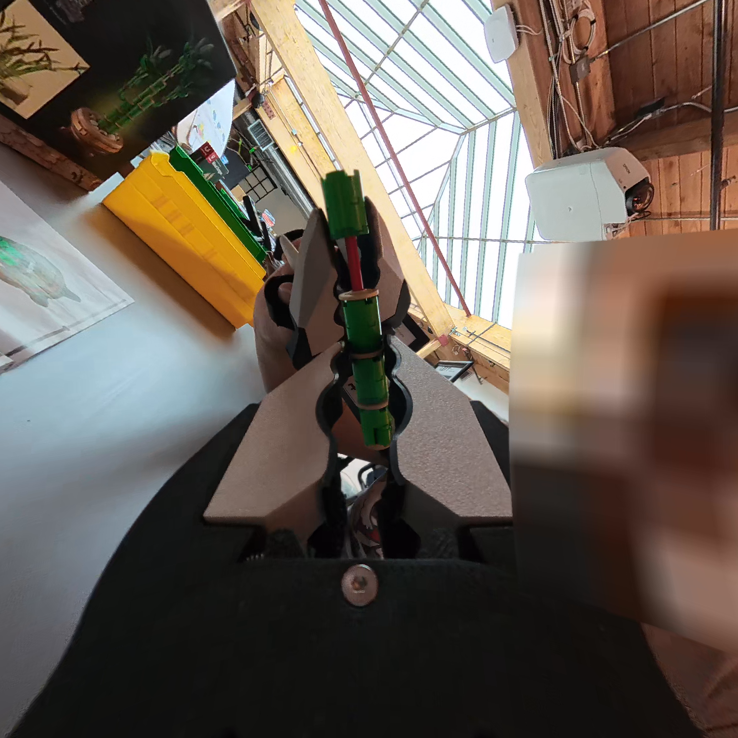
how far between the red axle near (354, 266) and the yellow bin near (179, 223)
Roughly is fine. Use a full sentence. The distance separating the red axle near (354, 266) and the yellow bin near (179, 223) is roughly 0.49 m.
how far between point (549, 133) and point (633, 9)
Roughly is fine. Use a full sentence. The distance separating point (549, 133) and point (633, 9) is roughly 0.69 m.
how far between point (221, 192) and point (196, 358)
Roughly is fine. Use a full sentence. The distance separating point (221, 192) and point (196, 358) is roughly 1.46 m.
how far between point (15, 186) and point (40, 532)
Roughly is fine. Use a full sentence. The distance separating point (15, 186) and point (40, 532) is roughly 0.34 m.
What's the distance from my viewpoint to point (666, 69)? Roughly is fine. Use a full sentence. Point (666, 69) sits 1.93 m from the camera.
